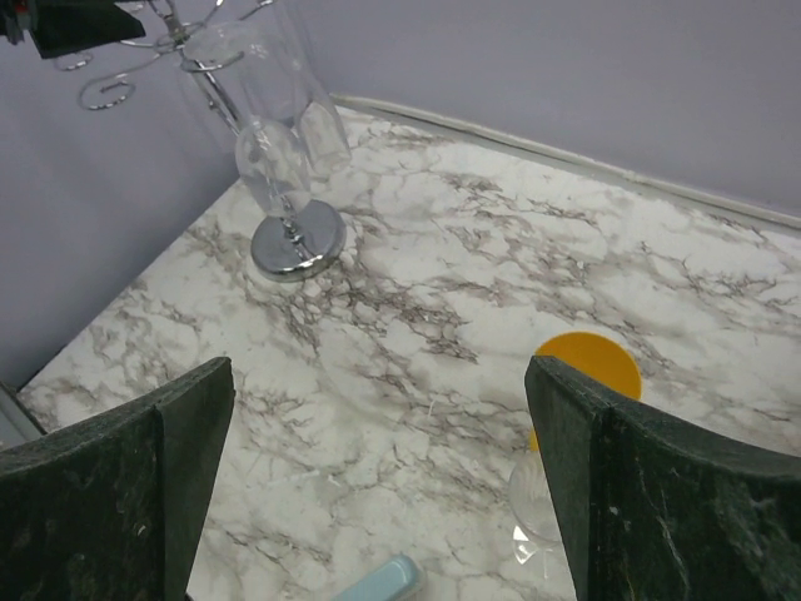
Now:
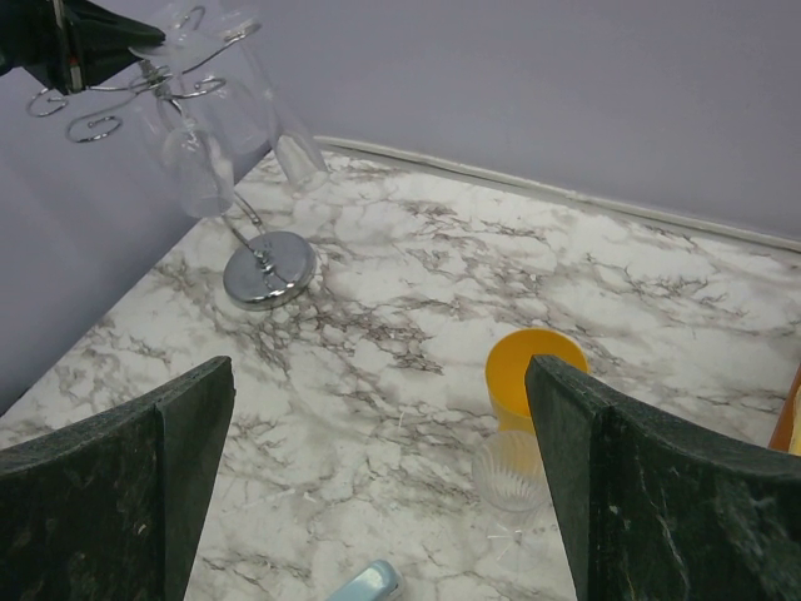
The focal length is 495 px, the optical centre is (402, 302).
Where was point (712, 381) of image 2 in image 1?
[772, 393]
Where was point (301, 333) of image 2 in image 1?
[332, 309]
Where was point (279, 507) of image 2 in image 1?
[303, 488]
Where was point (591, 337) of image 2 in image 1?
[640, 335]
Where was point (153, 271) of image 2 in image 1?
[186, 234]
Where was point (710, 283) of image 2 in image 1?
[779, 284]
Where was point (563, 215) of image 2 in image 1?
[618, 198]
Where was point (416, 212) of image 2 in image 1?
[458, 185]
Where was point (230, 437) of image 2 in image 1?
[257, 412]
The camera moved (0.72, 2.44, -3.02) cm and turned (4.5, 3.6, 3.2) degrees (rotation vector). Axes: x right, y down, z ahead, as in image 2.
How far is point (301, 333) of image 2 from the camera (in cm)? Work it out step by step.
Same point in image 1: (332, 309)
Lens distortion: small
Without the rotation = (332, 309) rotated by (-4.5, -3.6, -3.2) degrees = (301, 353)
Parallax in y = 353 - 333 = 20 px
Pixels from centre = 353 - 302 = 51 px
Depth = (focal length × move down - pixels from centre × move ahead) / parallax = (495 × 2.44 - 51 × (-3.02)) / 20 = (1207.8 - (-154.02)) / 20 = 1361.82 / 20 = 68.1 cm
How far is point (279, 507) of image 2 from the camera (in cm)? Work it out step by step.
Same point in image 1: (303, 488)
Lens distortion: small
Without the rotation = (303, 488) rotated by (-4.5, -3.6, -3.2) degrees = (278, 543)
Parallax in y = 543 - 507 = 36 px
Pixels from centre = 543 - 302 = 241 px
Depth = (focal length × move down - pixels from centre × move ahead) / parallax = (495 × 2.44 - 241 × (-3.02)) / 36 = (1207.8 - (-727.82)) / 36 = 1935.62 / 36 = 53.8 cm
